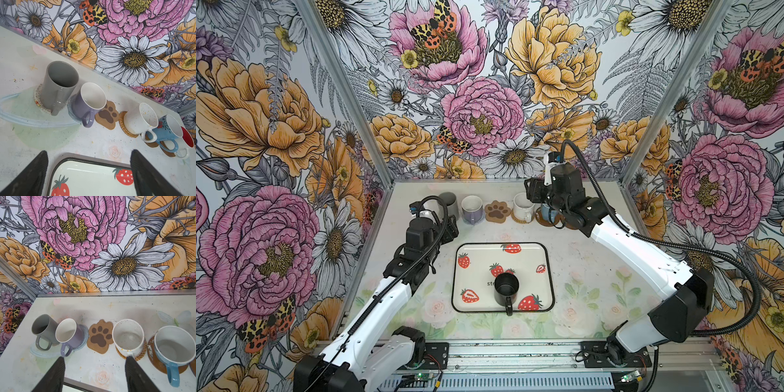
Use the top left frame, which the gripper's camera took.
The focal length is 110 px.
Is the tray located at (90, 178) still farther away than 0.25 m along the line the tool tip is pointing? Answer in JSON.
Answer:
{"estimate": false}
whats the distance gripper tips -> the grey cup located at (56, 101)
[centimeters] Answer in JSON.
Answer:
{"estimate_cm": 17.6}
